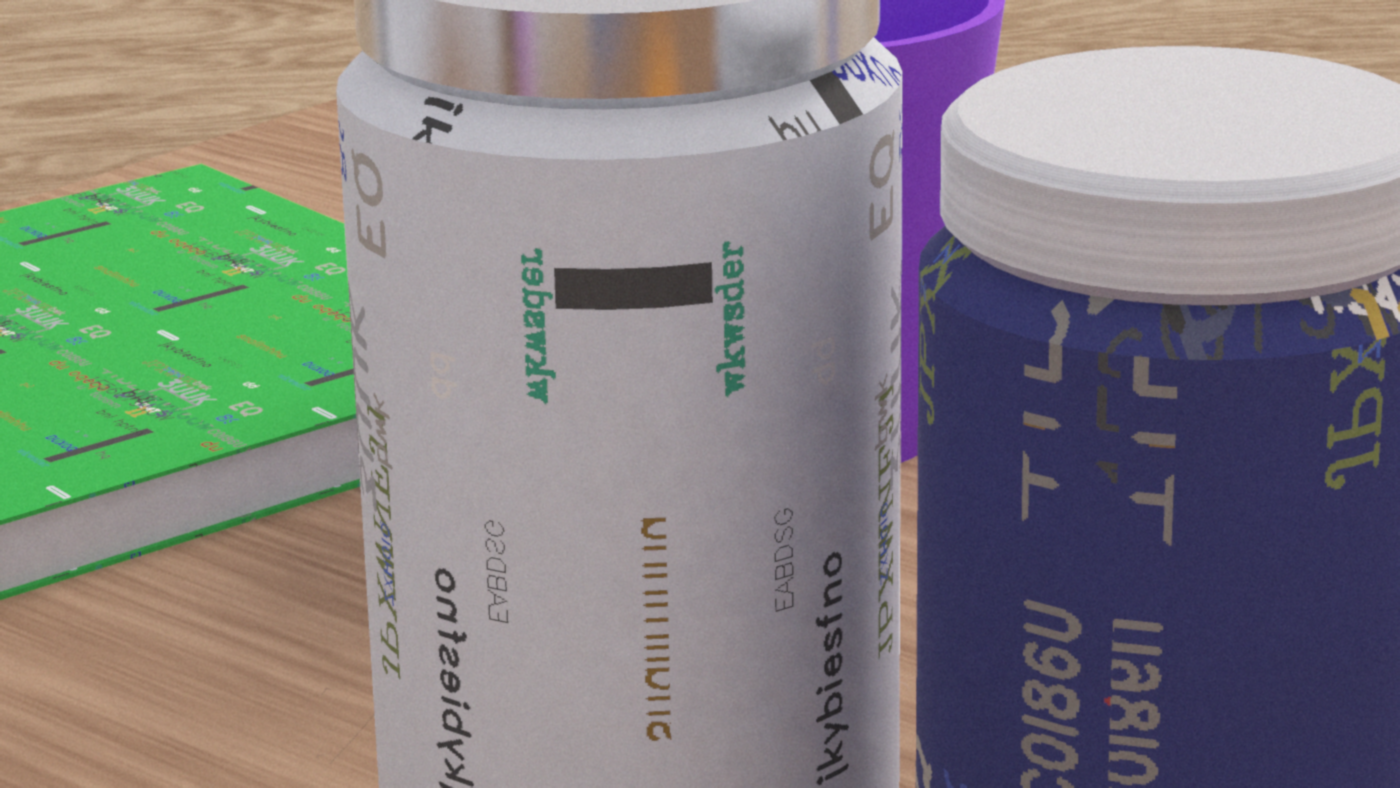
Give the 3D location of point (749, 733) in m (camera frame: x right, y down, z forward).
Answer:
(0.007, 0.046, 0.447)

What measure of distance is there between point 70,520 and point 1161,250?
0.941 feet

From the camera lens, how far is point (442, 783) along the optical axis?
45.8 cm

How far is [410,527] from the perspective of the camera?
44.7 cm

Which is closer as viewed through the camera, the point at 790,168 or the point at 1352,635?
the point at 1352,635

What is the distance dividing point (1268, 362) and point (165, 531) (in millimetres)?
294

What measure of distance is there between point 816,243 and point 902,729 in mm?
140

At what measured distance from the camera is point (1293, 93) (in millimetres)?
407

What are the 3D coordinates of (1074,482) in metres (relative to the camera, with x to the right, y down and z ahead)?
(0.044, 0.010, 0.388)

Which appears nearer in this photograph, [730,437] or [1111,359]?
[1111,359]

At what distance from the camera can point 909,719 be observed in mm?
549

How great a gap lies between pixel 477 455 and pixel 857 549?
5.5 cm

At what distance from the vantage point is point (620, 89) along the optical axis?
41.4cm

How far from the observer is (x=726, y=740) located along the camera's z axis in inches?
17.57

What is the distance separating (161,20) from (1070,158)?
312.4 centimetres

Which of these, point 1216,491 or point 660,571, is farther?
point 660,571

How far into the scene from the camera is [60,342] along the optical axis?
0.679m

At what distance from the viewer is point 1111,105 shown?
0.403 metres

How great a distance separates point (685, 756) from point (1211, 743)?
0.081 m

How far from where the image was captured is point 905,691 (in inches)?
21.98

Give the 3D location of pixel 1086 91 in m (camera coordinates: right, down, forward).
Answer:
(0.048, -0.037, 0.409)
